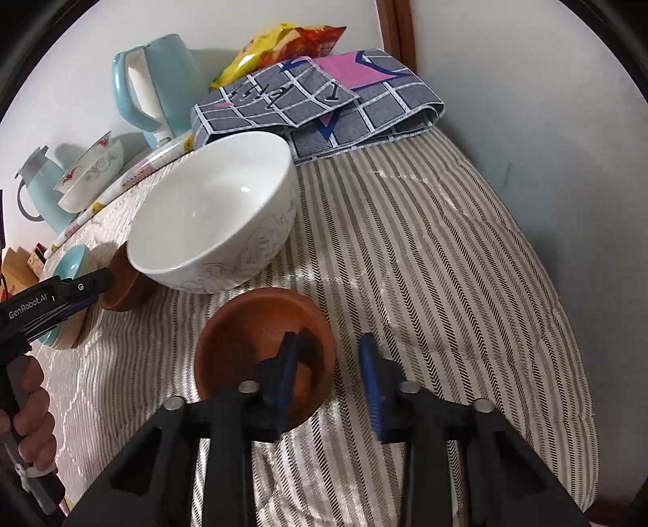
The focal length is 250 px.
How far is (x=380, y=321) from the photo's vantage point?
133 mm

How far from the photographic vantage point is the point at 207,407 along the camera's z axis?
70 millimetres

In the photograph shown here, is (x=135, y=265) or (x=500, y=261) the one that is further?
(x=500, y=261)

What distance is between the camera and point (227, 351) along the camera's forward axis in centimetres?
12.2

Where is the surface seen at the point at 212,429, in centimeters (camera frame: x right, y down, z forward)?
(-3.3, 4.4, 5.7)

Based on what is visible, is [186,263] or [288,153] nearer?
[186,263]

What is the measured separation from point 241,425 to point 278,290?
0.235ft

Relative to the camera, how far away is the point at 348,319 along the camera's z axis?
0.449 feet

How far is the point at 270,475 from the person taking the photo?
0.326ft

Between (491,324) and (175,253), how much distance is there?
0.208 m

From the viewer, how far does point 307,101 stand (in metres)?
0.220

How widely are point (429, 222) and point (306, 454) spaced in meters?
0.162

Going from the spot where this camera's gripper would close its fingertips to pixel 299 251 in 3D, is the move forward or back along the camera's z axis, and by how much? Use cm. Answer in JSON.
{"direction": "forward", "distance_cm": 3.7}

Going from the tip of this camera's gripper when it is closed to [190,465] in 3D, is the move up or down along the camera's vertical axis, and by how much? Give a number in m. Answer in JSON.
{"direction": "down", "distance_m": 0.019}

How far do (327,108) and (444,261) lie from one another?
0.180 metres

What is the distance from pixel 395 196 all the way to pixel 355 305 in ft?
0.302

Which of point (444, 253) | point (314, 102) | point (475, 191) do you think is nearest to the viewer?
point (444, 253)

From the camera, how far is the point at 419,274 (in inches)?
5.60

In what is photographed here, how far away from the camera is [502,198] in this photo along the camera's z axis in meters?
0.295

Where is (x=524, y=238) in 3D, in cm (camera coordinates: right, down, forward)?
(14.4, -2.7, 14.1)

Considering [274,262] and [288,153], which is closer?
[288,153]

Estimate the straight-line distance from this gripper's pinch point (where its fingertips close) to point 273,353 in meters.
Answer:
0.031

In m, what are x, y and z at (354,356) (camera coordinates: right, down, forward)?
(0.013, 0.042, 0.126)

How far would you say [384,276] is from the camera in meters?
0.147

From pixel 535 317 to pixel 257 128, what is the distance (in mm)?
258

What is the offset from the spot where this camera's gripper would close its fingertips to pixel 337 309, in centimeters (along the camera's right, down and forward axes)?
(0.4, -1.7, 1.2)

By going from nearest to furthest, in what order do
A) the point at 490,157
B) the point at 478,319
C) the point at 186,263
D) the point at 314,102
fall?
the point at 186,263 < the point at 478,319 < the point at 314,102 < the point at 490,157
